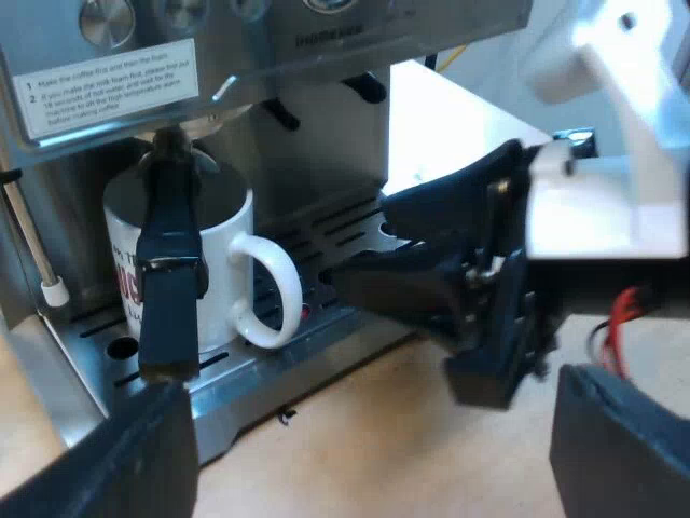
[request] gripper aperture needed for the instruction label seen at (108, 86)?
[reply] 2.4 cm
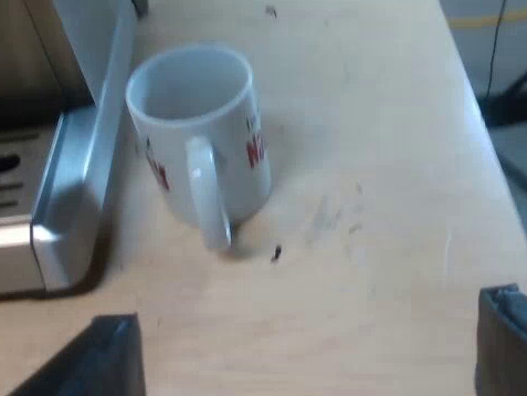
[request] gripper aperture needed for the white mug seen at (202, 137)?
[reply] 7.6 cm
